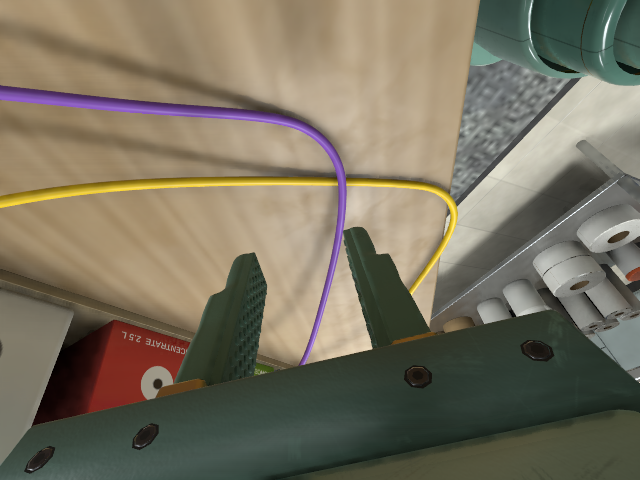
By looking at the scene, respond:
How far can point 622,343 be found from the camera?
253.7cm

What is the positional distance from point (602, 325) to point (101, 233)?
2220mm

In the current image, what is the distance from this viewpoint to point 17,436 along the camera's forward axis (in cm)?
21.0

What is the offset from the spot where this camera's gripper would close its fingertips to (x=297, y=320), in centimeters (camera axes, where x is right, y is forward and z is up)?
(-1.9, 22.2, -8.5)

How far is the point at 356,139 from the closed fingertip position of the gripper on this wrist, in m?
0.090

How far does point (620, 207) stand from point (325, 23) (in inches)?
67.55

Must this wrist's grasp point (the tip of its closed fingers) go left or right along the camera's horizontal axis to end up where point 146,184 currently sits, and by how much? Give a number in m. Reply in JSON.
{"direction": "left", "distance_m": 0.088}

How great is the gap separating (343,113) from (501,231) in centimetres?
189.9

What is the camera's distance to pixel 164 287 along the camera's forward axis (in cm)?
28.7

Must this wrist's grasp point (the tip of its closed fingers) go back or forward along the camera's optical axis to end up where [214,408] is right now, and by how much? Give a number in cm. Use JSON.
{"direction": "back", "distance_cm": 9.2}

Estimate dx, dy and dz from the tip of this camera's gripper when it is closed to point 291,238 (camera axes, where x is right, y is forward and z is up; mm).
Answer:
(-15, 108, 10)

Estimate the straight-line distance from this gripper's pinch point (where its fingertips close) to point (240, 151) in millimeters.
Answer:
84

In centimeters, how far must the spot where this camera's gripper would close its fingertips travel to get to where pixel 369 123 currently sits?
9.5

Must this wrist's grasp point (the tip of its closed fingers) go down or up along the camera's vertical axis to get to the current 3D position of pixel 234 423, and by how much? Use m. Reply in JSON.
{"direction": "down", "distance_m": 0.023}

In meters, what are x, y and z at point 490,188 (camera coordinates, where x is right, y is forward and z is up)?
(0.805, 1.513, 0.243)

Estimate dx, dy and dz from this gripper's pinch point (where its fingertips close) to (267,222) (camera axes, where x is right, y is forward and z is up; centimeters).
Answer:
(-3.2, 9.0, 2.2)

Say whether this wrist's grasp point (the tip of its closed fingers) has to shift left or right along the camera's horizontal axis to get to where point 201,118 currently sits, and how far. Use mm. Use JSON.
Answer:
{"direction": "left", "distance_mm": 56}

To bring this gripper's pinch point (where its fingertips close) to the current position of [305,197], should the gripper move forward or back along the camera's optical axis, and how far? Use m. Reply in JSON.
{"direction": "forward", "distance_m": 0.076}

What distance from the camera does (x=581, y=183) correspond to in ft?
5.182

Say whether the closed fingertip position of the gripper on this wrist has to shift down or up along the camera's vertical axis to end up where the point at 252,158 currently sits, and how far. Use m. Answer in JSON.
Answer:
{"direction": "up", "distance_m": 0.059}
